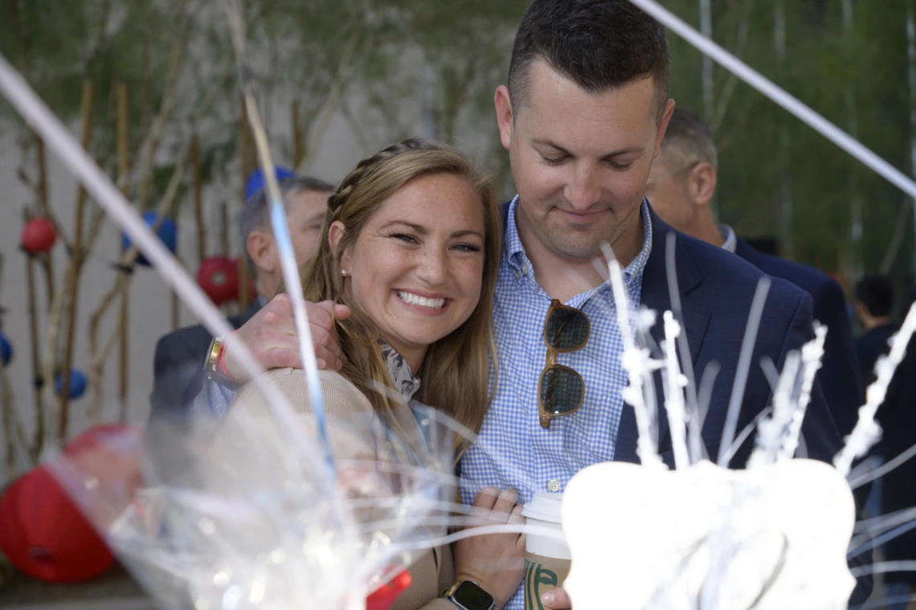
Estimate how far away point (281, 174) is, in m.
3.56
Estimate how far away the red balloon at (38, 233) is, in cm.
405.1
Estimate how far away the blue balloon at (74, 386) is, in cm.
464.5
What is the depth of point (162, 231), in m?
4.05
